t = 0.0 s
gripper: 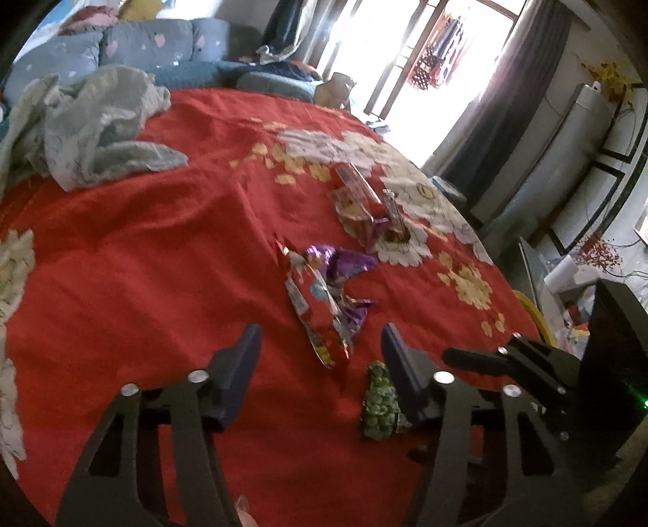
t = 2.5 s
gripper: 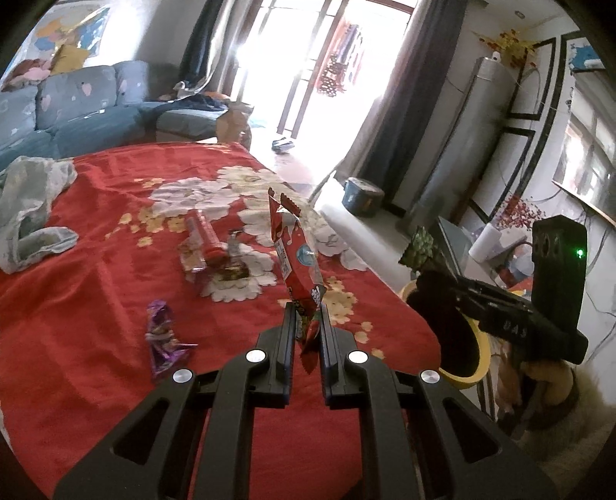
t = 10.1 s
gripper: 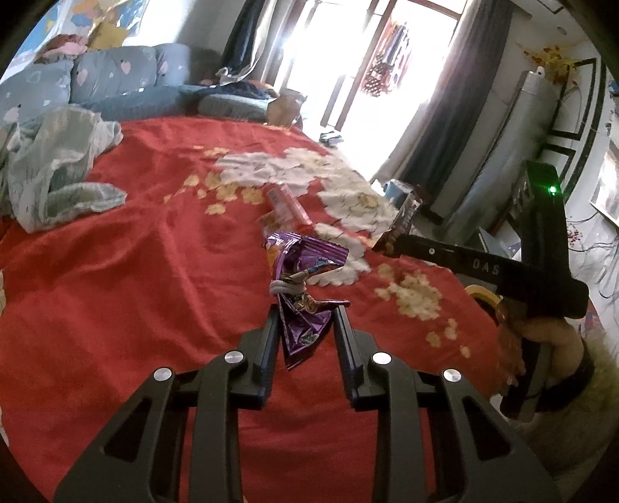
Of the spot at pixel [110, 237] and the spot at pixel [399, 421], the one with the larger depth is the spot at pixel [110, 237].
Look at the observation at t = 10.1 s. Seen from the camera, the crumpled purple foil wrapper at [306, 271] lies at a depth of 12 centimetres.
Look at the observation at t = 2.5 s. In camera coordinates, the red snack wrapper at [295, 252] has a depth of 13 centimetres.
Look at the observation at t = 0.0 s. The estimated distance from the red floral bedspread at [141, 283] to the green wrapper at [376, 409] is 16 centimetres.
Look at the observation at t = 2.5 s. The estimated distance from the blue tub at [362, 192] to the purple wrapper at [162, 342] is 182 centimetres.
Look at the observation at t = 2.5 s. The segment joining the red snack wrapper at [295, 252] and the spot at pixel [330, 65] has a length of 305 centimetres.
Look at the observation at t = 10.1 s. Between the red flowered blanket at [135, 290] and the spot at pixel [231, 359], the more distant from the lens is the red flowered blanket at [135, 290].
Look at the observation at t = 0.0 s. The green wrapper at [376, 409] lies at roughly 12 centimetres from the camera.
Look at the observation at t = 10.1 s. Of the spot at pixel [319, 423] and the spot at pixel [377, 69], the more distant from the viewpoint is the spot at pixel [377, 69].
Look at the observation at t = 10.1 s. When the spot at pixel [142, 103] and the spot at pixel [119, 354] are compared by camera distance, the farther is the spot at pixel [142, 103].
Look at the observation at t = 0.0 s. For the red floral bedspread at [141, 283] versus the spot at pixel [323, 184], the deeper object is the spot at pixel [323, 184].
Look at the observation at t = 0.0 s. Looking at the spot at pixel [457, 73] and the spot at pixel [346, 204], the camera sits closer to the spot at pixel [346, 204].
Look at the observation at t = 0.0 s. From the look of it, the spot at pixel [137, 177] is 18 centimetres from the camera.
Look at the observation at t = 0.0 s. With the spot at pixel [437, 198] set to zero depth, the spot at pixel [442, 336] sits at -19 centimetres.
